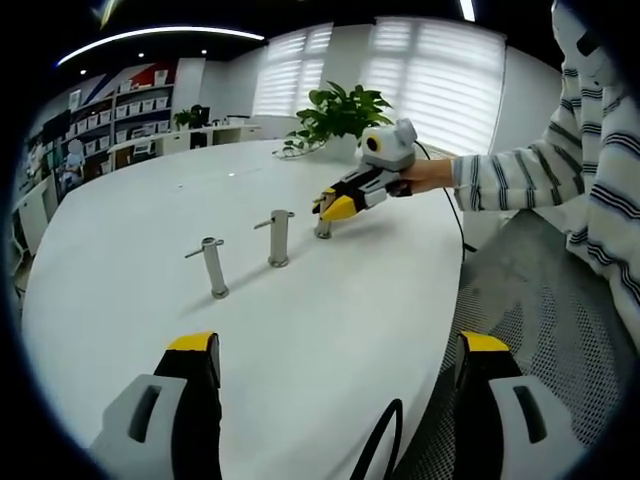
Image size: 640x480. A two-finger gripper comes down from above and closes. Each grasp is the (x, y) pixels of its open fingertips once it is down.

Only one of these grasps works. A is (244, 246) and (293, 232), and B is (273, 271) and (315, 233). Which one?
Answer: A

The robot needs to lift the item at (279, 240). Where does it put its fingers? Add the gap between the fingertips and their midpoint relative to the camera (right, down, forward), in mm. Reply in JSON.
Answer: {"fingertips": [[247, 258], [290, 225]], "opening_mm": 83, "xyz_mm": [-70, -5, 227]}

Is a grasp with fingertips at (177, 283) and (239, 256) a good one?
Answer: Yes

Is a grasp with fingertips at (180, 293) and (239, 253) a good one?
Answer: Yes

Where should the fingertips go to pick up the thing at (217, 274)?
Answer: [[184, 264], [241, 275]]

